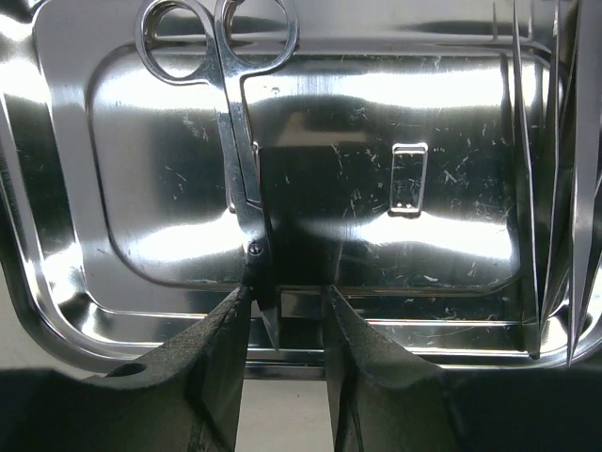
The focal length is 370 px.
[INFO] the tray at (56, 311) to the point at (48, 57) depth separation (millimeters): 31
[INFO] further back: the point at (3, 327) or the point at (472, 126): point at (3, 327)
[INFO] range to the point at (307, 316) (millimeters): 152
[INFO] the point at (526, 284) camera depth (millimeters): 143
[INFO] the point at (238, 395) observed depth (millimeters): 107
